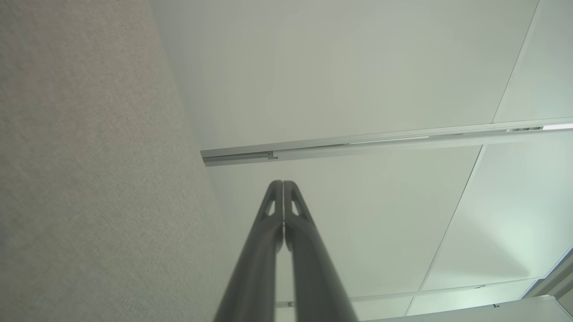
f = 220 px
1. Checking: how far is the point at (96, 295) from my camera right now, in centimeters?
16.3 centimeters
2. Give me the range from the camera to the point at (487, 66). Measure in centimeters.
51.4 centimeters
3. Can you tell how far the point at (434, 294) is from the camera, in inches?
44.0 inches
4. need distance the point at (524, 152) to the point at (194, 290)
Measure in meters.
0.973 meters
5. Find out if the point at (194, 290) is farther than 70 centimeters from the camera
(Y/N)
N
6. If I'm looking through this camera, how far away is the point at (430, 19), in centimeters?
47.0 centimeters
